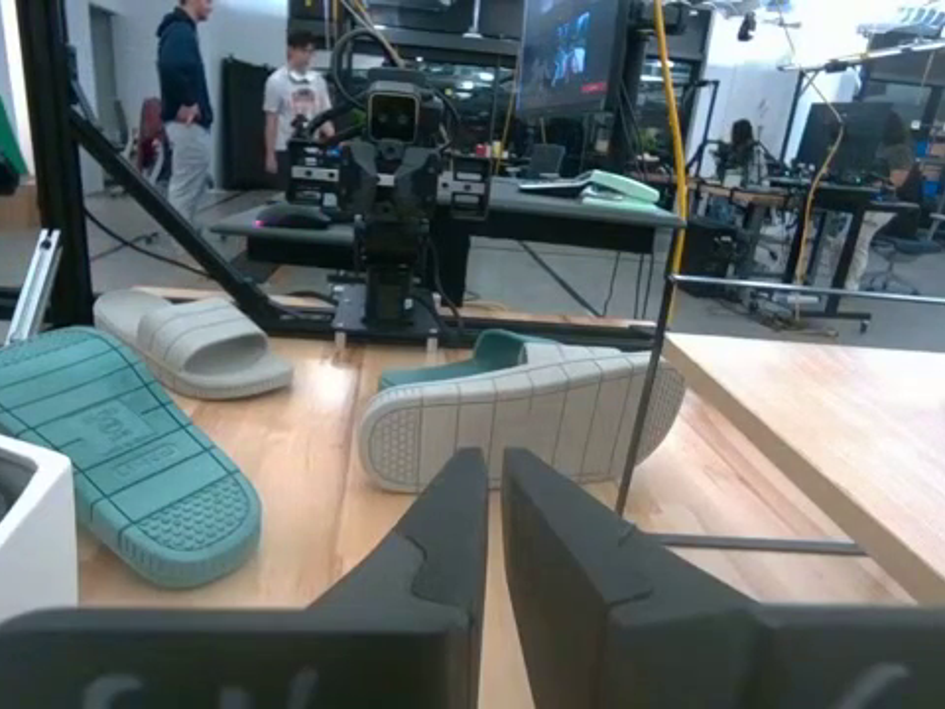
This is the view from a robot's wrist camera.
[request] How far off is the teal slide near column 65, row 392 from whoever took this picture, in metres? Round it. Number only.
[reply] 0.42
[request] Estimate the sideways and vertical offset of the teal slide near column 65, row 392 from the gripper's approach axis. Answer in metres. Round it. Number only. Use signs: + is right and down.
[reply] -0.26, 0.11
